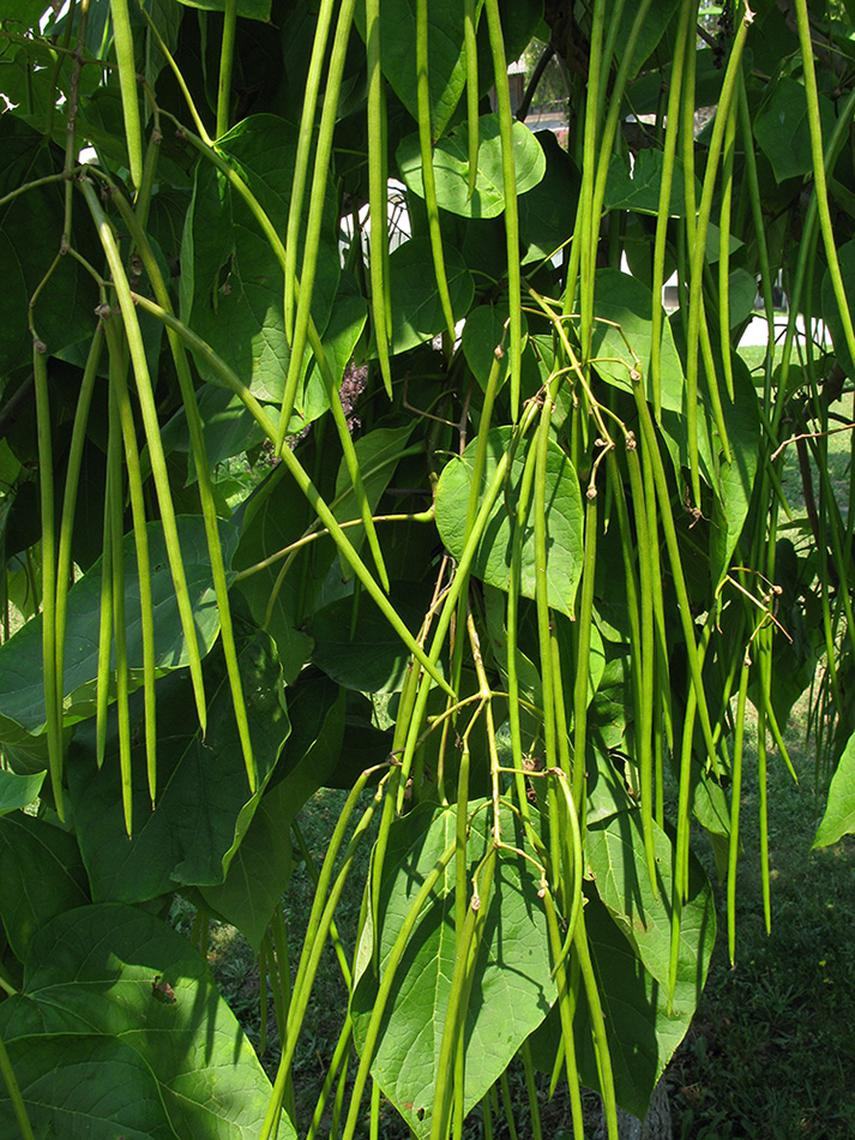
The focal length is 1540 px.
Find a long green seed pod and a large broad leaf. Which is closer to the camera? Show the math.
Long green seed pod: at (152, 445), depth: about 82.5 cm
Large broad leaf: at (248, 257), depth: about 102.2 cm
Depths: 82.5 < 102.2
Closer to the camera: long green seed pod
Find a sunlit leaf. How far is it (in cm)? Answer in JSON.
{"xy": [500, 521], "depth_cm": 102.0}
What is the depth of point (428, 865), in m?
1.04
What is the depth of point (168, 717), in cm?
113.2
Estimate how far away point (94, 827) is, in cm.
108.3
